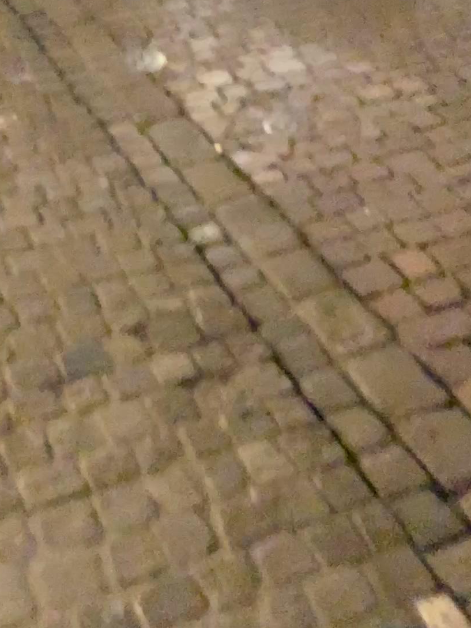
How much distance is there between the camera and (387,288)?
212 cm

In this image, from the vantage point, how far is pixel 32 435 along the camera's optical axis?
1726mm

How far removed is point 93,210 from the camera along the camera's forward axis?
7.87 ft

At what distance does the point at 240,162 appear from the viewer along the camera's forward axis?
8.55ft

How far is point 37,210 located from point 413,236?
3.16 feet

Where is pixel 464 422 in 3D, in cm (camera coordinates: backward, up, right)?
(-178, -20, 43)

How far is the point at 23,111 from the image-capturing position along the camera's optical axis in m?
2.90

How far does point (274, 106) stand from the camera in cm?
289

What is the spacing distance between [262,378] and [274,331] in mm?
160

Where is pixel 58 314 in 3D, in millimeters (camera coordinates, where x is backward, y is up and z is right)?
(-2028, 0, -389)

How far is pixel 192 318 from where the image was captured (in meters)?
2.03

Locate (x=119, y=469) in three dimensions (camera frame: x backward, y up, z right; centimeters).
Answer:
(-166, -28, -21)

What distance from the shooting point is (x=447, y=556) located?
1.54 metres

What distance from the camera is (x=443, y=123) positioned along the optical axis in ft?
9.10
